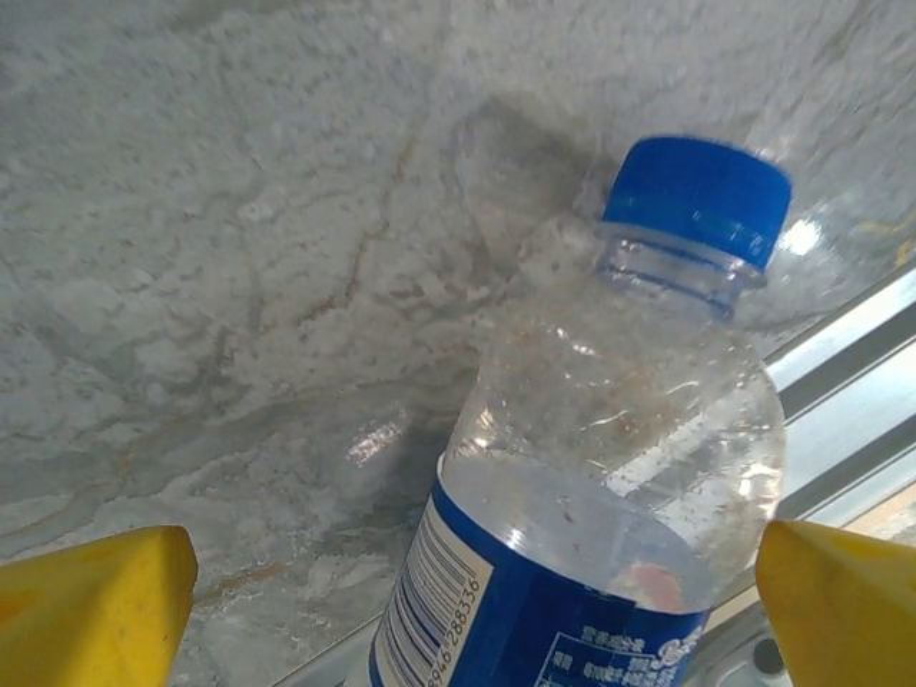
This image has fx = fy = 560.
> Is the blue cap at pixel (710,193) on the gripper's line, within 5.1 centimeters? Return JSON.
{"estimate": false}
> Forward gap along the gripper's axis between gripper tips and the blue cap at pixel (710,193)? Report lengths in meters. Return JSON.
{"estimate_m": 0.029}
